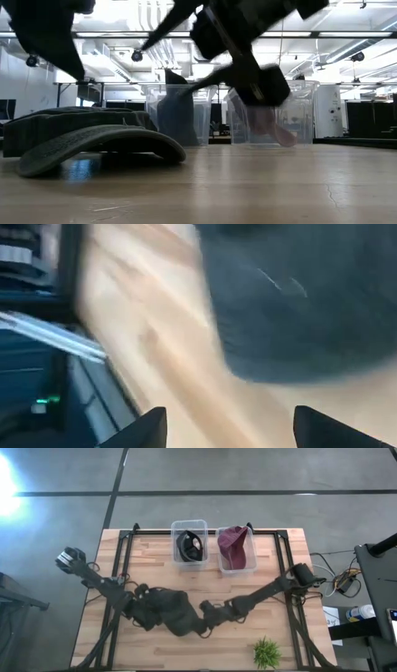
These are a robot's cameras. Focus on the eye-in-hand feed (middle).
the hat at (x=337, y=293) forward separation from the jaw tips along the gripper's axis: 5.8 cm
left or right from the fingertips to the hat at (x=337, y=293): right
gripper-frame up/down to the hat at (x=337, y=293): up: 4.2 cm
